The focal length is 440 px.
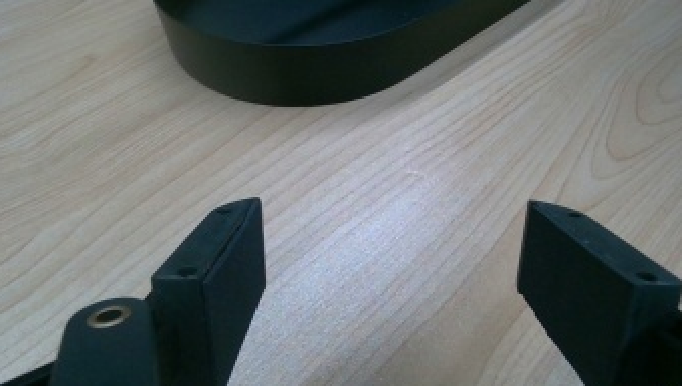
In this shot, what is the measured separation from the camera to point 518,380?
0.401 ft

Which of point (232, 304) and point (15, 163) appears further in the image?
point (15, 163)

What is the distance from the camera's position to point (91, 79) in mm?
218

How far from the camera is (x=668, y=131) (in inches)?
7.26

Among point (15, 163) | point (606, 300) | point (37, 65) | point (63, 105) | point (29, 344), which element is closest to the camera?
point (606, 300)

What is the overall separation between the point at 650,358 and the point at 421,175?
11.2cm

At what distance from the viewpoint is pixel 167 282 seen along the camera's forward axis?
0.223 feet

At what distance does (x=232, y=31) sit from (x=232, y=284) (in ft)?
0.629

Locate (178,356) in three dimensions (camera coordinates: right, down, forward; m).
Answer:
(-0.026, 0.027, 0.070)

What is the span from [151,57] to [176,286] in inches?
7.66

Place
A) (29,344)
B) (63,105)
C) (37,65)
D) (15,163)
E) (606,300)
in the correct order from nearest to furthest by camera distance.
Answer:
(606,300) → (29,344) → (15,163) → (63,105) → (37,65)

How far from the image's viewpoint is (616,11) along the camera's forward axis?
0.247 metres

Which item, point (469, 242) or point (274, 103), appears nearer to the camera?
point (469, 242)

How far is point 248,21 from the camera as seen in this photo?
24.3 cm

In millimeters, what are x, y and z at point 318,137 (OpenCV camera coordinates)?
(-9, -23, 188)

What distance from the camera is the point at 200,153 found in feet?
0.600

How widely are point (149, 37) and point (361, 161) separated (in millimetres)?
146

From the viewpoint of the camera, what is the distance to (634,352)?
0.067 meters

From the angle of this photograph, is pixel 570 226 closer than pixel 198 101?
Yes

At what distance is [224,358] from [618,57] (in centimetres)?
23.7

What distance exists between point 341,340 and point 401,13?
188mm

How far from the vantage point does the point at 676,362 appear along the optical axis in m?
0.062

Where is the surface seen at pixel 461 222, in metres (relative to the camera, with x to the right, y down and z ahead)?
(0.044, 0.011, 0.158)
